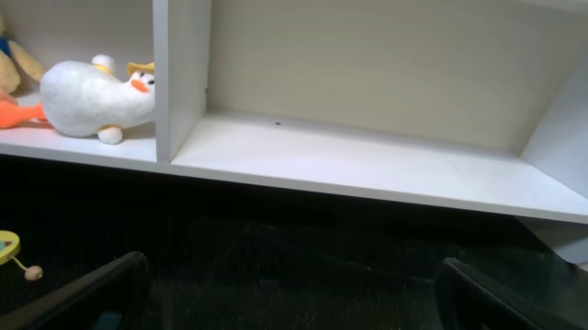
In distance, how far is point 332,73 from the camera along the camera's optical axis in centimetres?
47.4

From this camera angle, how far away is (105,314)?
75 millimetres

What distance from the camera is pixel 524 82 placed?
1.598 feet

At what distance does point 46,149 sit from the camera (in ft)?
0.976

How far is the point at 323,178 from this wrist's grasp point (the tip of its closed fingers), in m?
0.237

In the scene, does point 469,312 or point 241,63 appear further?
point 241,63

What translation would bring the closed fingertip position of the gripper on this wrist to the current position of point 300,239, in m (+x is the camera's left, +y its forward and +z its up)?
(-0.010, 0.274, -0.059)

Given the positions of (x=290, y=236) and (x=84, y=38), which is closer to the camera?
(x=290, y=236)

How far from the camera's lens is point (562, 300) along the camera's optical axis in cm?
35.4

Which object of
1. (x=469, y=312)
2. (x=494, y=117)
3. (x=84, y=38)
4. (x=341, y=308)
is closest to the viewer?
(x=469, y=312)

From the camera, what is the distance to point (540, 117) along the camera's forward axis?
513 mm

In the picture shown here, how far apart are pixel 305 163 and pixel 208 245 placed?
0.479ft

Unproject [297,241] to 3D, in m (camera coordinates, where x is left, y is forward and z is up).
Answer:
(-0.006, 0.369, -0.090)

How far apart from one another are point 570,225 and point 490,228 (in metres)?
0.100

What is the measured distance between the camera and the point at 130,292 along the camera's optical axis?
85 millimetres

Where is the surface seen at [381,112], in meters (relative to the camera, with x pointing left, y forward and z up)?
(-0.150, 0.506, 0.094)

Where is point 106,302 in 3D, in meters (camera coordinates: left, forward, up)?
(0.046, 0.074, -0.034)

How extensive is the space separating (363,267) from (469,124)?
1.117ft

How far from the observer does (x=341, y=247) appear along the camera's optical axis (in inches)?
14.69

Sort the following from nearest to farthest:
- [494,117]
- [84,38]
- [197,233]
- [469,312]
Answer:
[469,312], [197,233], [84,38], [494,117]

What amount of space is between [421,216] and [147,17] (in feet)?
1.618

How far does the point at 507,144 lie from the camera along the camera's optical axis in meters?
0.537

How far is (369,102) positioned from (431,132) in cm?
12.7

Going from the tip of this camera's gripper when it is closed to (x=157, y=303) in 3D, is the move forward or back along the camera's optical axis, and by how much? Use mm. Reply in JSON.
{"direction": "forward", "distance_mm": 168}

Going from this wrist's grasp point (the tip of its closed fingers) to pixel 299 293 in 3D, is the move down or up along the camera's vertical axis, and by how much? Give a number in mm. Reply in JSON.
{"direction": "down", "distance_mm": 96}

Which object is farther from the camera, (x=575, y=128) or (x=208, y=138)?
(x=575, y=128)

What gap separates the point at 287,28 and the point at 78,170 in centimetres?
36.5
